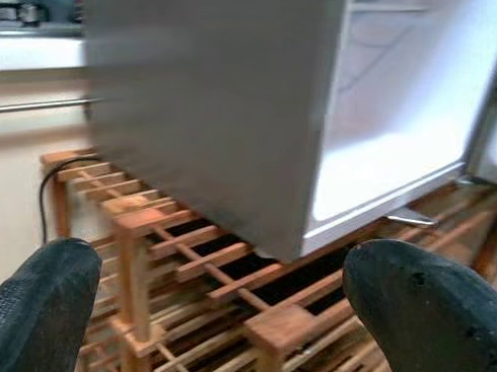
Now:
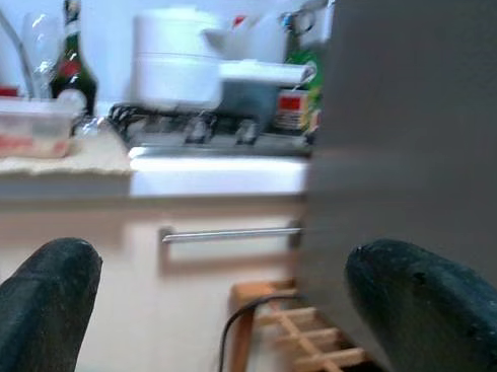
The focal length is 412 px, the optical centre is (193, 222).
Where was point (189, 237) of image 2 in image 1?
out of view
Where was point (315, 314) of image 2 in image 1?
[110, 166]
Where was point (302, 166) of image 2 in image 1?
[81, 44]
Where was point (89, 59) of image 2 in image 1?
out of view
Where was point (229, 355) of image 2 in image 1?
[52, 219]
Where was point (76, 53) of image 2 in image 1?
out of view
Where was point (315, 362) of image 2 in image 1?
[102, 191]
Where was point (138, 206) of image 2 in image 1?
out of view
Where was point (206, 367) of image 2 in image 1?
[34, 233]
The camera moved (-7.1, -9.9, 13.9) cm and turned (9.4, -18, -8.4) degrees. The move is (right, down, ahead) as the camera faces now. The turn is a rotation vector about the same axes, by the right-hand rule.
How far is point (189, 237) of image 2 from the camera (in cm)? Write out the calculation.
Same point in image 1: out of view, so can't triangulate
Depth ≈ 50.9 cm
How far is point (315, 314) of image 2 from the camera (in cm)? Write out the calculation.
Same point in image 1: (110, 166)
Lens distortion: small
Without the rotation = (110, 166) rotated by (-9.4, 18, 8.4) degrees = (245, 233)
Disparity in y = 233 - 314 = -81 px
Pixels from centre = 233 - 222 = 11 px
Depth = (focal length · move down - pixels from centre · move ahead) / disparity = (412 · (-9.9) - 11 · 13.9) / (-81) = (-4078.8 - 152.9) / (-81) = -4231.7 / (-81) = 52.2 cm
